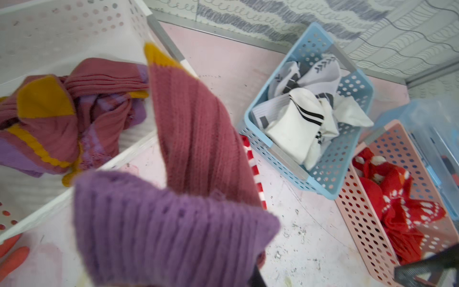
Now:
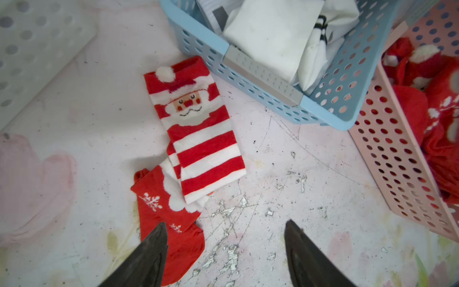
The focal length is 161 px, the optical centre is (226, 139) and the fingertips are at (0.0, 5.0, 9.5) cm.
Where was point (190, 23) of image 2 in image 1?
[250, 124]
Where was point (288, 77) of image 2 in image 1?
[299, 161]
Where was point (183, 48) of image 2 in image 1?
[240, 132]
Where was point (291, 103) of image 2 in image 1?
[301, 178]
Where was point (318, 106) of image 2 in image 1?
[315, 181]
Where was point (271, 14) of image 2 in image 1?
[292, 128]
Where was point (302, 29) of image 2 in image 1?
[308, 137]
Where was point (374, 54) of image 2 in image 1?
[348, 157]
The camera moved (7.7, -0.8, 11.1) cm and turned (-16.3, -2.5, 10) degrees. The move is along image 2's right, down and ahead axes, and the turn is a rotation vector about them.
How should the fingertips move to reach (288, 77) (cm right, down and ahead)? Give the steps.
In image 1: (299, 161)
Lens distortion: small, but non-square pixels can throw off triangulation
Estimated depth: about 17.0 cm
Right of the camera: about 6.6 cm
Down from the camera: about -6.2 cm
Offset = (right, down, depth) - fingertips = (6.6, -6.2, 17.0) - (0.0, 5.0, 9.5) = (6.6, -11.2, 7.5) cm
Is that point where the fingertips would close? no
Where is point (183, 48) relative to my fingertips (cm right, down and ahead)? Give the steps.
In image 1: (240, 132)
Lens distortion: small
With the camera's turn undone = (240, 132) rotated by (16.3, 2.5, -10) degrees = (242, 81)
Shift in x = 242 - 183 = 59 px
Pixels from centre = 242 - 226 = 16 px
Depth = (focal length * move right - pixels from centre * move ahead) / shift = (161 * 7.7 - 16 * 11.1) / 59 = (1239.7 - 177.6) / 59 = 1062.1 / 59 = 18.0 cm
Right of the camera: about -4.7 cm
Down from the camera: about -9.5 cm
Offset = (right, down, depth) - fingertips = (-4.7, -9.5, 18.0) - (0.0, 5.0, 9.5) = (-4.7, -14.5, 8.5) cm
Is that point where the fingertips would close? no
